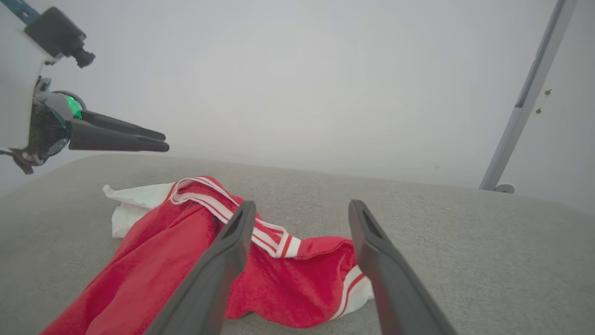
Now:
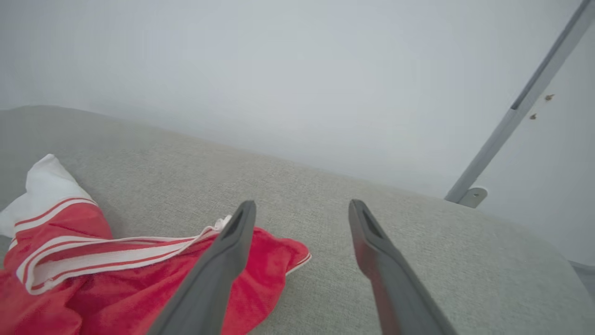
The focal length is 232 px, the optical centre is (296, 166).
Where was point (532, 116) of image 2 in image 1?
[538, 110]
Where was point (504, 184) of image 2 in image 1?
[529, 178]
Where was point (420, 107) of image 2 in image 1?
[437, 114]
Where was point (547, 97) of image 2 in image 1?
[547, 92]
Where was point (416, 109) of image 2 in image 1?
[434, 116]
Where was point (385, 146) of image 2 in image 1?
[412, 153]
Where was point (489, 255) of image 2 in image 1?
[530, 220]
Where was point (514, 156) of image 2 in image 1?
[531, 149]
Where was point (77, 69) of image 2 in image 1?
[138, 119]
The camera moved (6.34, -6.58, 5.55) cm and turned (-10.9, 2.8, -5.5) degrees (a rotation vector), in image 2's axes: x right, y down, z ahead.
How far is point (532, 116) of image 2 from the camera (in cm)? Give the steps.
Same point in image 1: (538, 110)
Lens distortion: too large to triangulate
Estimated depth ≈ 41.6 cm
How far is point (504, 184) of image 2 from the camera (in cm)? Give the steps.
Same point in image 1: (529, 178)
Lens distortion: too large to triangulate
Estimated depth ≈ 51.9 cm
